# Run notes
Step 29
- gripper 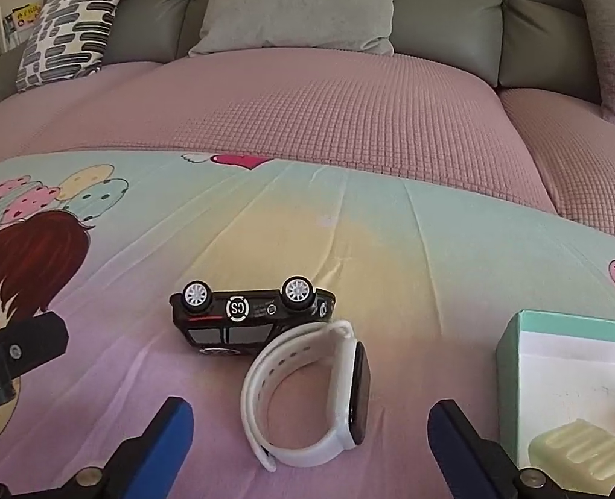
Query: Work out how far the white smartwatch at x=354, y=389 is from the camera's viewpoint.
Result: 124 millimeters
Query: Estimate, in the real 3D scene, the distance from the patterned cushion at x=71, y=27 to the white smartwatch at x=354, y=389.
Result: 1114 millimeters
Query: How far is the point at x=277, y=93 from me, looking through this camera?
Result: 435 millimeters
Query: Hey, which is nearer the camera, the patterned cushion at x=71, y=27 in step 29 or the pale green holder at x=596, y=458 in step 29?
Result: the pale green holder
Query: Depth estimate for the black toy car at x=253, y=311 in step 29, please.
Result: 153 millimeters
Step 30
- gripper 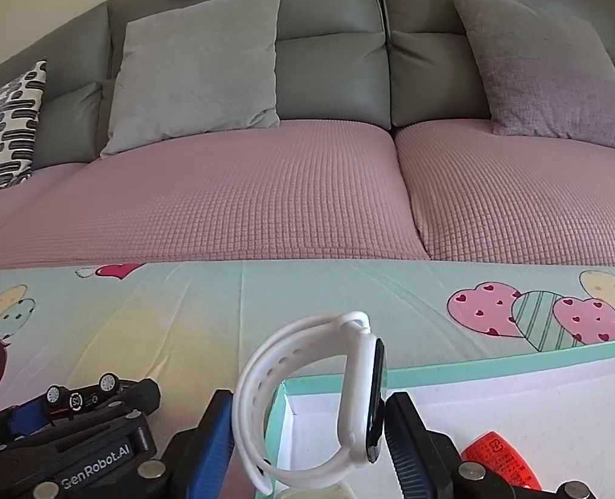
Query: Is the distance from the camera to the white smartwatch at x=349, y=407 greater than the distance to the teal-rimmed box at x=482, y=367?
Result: no
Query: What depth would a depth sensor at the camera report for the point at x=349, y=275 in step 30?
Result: 293 millimeters
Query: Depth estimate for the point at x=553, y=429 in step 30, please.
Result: 149 millimeters
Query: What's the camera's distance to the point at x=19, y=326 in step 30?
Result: 272 millimeters
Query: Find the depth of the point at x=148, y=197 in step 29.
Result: 266 millimeters
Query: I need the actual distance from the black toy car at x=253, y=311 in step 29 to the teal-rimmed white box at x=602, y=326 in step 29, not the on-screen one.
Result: 165 millimeters
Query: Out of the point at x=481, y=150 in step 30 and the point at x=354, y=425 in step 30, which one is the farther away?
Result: the point at x=481, y=150 in step 30
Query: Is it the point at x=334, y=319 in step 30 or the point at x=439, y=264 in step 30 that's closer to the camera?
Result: the point at x=334, y=319 in step 30
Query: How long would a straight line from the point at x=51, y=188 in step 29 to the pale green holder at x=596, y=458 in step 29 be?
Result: 425 millimeters
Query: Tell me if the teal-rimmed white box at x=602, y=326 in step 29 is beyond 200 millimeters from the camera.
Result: no
